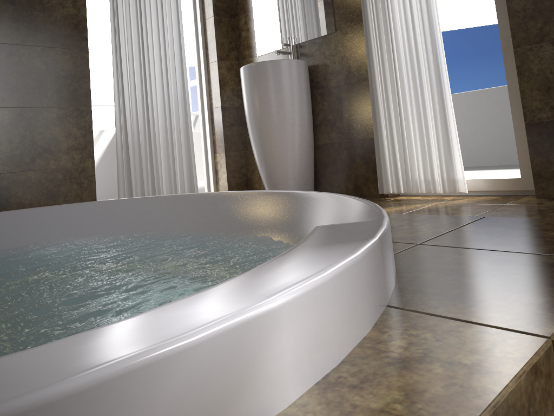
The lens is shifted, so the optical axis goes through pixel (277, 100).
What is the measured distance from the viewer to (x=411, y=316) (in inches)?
22.1

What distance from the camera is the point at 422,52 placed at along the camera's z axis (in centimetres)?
258

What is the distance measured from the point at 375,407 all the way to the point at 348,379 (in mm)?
50

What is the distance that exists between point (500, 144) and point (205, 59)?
3.14m

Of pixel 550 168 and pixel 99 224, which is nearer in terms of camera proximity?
pixel 99 224

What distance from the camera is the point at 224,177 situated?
3.55 m

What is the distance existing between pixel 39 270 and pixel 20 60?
1753 mm

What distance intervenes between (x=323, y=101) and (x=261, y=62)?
1.67ft

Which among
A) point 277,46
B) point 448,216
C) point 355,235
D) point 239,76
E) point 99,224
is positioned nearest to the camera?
point 355,235

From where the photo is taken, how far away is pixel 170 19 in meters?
3.33

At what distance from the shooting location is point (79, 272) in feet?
3.87

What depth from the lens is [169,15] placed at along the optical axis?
131 inches

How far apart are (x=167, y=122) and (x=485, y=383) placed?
2.96 metres

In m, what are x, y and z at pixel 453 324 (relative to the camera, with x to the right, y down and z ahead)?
(0.20, 0.25, 0.53)

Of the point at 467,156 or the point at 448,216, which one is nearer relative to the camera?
the point at 448,216

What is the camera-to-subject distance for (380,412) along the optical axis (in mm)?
370

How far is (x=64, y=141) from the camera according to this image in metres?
2.75

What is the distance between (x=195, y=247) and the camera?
4.44ft

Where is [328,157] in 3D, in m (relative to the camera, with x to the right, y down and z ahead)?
(0.34, 0.38, 3.08)

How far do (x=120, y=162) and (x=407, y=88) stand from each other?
1.79 m

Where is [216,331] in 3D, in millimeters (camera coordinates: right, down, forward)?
(-46, 173, 351)

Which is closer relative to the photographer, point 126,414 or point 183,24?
point 126,414

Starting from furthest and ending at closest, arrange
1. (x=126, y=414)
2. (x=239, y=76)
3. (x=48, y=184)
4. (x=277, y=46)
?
1. (x=239, y=76)
2. (x=277, y=46)
3. (x=48, y=184)
4. (x=126, y=414)
